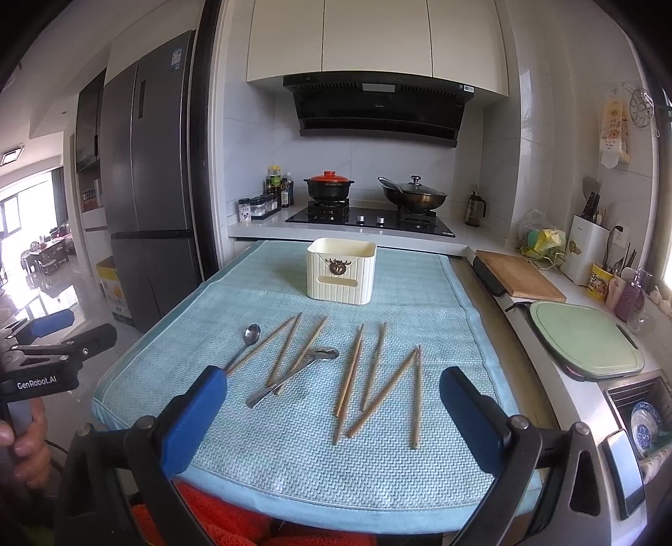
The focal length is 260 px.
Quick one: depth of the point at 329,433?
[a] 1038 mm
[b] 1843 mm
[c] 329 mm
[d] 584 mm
c
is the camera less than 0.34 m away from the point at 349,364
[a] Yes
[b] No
b
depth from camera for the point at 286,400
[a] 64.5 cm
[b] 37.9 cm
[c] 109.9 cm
b
